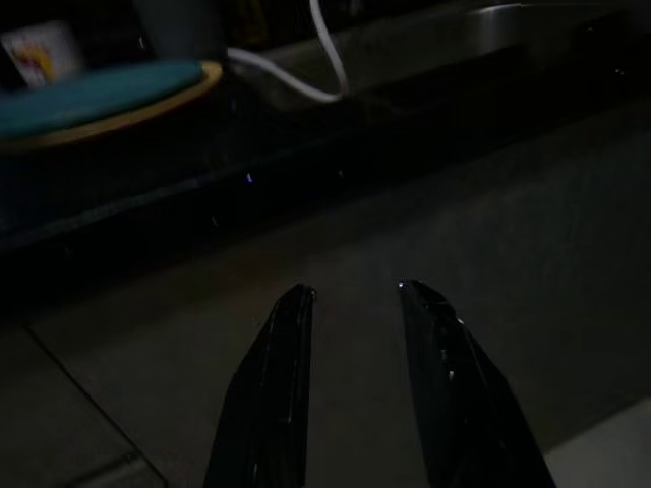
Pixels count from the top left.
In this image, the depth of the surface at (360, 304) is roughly 14.0 in.
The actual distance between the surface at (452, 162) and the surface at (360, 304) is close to 5.5 in.
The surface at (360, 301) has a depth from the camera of 13.9 in.
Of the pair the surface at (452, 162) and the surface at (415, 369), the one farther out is the surface at (452, 162).
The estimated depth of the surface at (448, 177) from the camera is 12.9 in.
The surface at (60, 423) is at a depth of 12.1 in.
